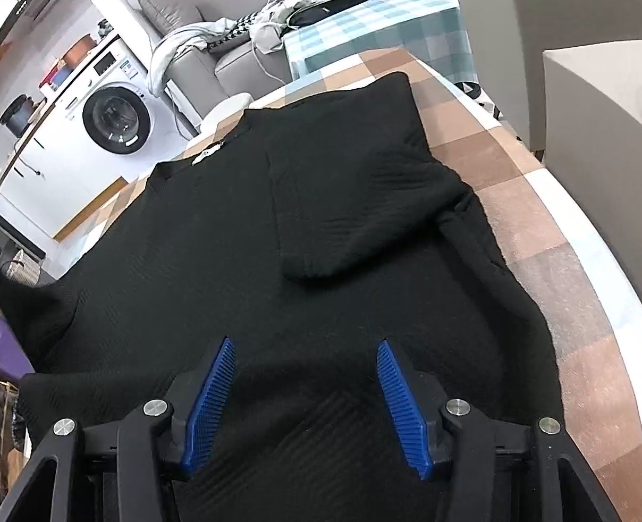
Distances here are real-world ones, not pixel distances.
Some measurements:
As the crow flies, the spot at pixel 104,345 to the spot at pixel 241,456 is twenty-two centimetres.
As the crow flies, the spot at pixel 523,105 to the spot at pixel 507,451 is seventy-seven centimetres.
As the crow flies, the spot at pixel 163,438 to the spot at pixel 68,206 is three hundred four centimetres.
